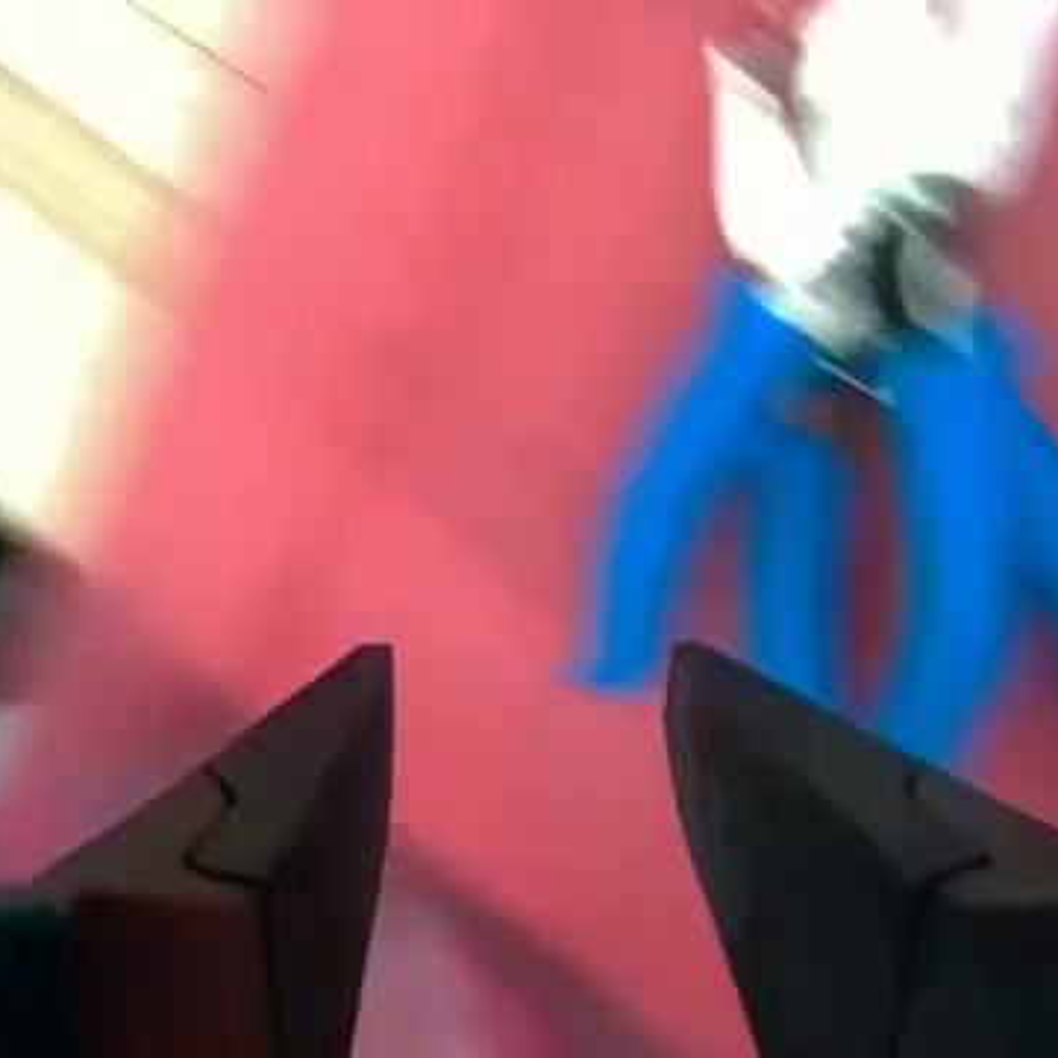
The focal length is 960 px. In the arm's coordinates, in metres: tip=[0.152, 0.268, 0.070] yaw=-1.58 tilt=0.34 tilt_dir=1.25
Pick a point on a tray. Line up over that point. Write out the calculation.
Tray: pixel (456, 351)
Where the gripper would land: (619, 551)
Offset right in the picture: about -0.037 m
Offset up in the picture: about 0.030 m
Picture right, in the arm's axes = (cos(yaw), sin(yaw)) = (cos(-1.58), sin(-1.58)) = (-0.009, -1.000)
Picture up, in the arm's axes = (-sin(yaw), cos(yaw)) = (1.000, -0.009)
Move = offset right * picture right + offset up * picture up = -0.037 * (-0.009, -1.000) + 0.030 * (1.000, -0.009) = (0.030, 0.037) m
Target = tip + move = (0.152, 0.268) + (0.030, 0.037) = (0.182, 0.305) m
Length of the move = sqrt(0.030^2 + 0.037^2) = 0.048 m
Lined up to begin with (within 0.02 m)? 0.048 >= 0.02, so no
